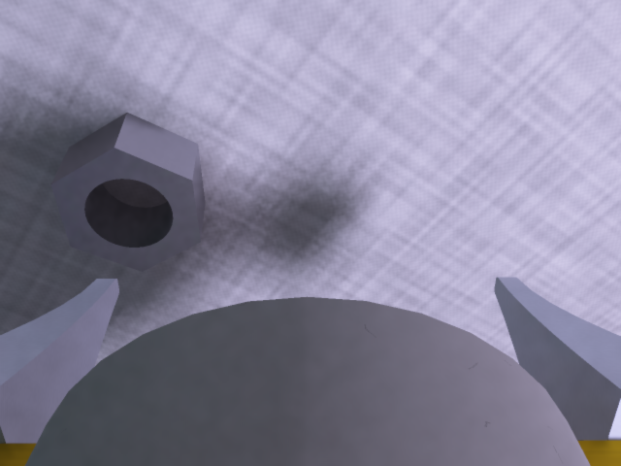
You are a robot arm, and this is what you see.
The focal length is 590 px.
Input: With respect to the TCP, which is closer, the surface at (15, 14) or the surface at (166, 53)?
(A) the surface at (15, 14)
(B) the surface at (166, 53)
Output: B
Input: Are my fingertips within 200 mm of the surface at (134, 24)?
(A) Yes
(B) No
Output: A
